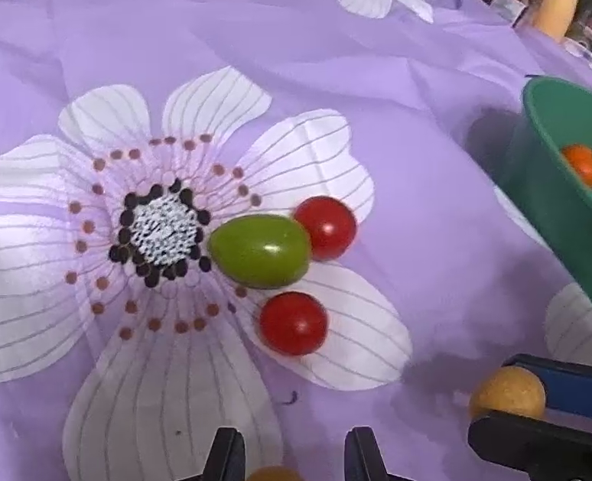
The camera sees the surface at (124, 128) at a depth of 23 cm.
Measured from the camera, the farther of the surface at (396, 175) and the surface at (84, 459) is the surface at (396, 175).
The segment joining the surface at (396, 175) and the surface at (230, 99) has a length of 11 cm.
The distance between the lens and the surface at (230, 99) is 27 cm.
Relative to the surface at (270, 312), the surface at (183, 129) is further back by 4 cm.
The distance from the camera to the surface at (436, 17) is 49 cm.
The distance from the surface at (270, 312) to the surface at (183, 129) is 11 cm.
